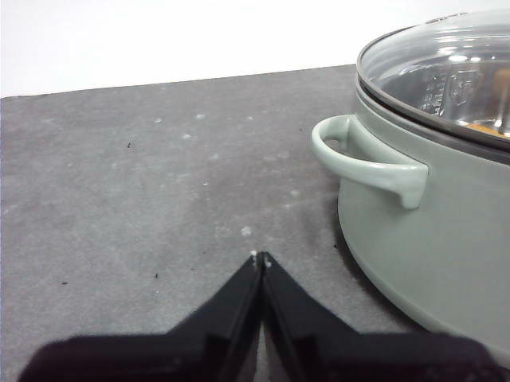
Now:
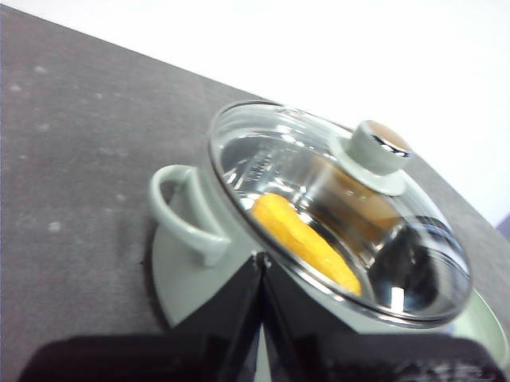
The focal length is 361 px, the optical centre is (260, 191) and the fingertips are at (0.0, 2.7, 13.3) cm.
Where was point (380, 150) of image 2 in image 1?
out of view
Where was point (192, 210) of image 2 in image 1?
[366, 153]
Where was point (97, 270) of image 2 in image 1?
[294, 260]
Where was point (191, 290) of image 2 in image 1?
[400, 246]
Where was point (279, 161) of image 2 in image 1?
[455, 91]
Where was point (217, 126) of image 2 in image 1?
[364, 70]
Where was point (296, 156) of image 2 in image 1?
[475, 76]
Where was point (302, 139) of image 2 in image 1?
[477, 53]
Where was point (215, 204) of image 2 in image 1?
[392, 135]
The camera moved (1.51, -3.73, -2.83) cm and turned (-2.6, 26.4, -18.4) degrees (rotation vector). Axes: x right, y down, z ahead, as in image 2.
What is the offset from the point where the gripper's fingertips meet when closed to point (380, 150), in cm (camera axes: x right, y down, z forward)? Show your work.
In image 1: out of view, so can't triangulate
Depth by eye ≈ 25.3 cm
Right of the camera = (x - centre x) × depth / focal length = (380 - 260) × 25.3 / 361 = 8.4 cm
Down from the camera = (y - centre y) × depth / focal length = (150 - 191) × 25.3 / 361 = -2.9 cm
From the fingertips = (right, down, depth) - fingertips = (8.4, -2.9, 25.3) - (0.0, 2.7, 13.3) = (8.4, -5.6, 12.0) cm
If I closed now, would that point be between the fingertips? no
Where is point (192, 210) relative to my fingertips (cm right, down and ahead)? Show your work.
In image 1: (366, 153)
Lens distortion: small
Corrected for the turn = (366, 153) rotated by (2.6, -26.4, 18.4) degrees = (208, 146)
Disparity in y = 146 - 210 = -64 px
Pixels from centre = 146 - 191 = -45 px
Depth = (focal length × move down - pixels from centre × move ahead) / disparity = (361 × (-3.73) - (-45) × (-2.83)) / (-64) = (-1346.53 - 127.35) / (-64) = -1473.88 / (-64) = 23.0 cm
Right of the camera = (x - centre x) × depth / focal length = (192 - 260) × 23.0 / 361 = -4.3 cm
Down from the camera = (y - centre y) × depth / focal length = (210 - 191) × 23.0 / 361 = 1.2 cm
From the fingertips = (right, down, depth) - fingertips = (-4.3, 1.2, 23.0) - (0.0, 2.7, 13.3) = (-4.3, -1.5, 9.7) cm
If I closed now, would that point be between the fingertips? no
